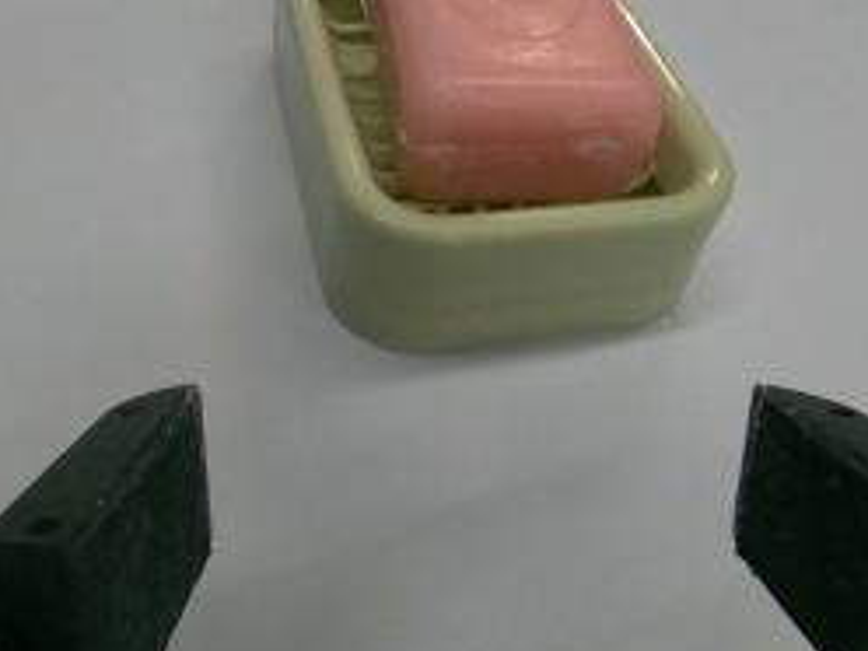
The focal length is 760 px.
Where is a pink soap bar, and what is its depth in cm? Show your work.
Location: (523, 92)
Edges: (386, 85), (656, 85)
Size in the image = 656 - 386 = 270 px
Physical size ~ 5.3 cm
Depth = focal length * physical size / size in the image = 760 * 5.3 / 270 = 14.9 cm
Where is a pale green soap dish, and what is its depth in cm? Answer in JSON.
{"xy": [446, 278], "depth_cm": 14.8}
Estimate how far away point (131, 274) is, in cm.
17.1
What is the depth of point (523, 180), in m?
0.15
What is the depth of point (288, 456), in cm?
14.9
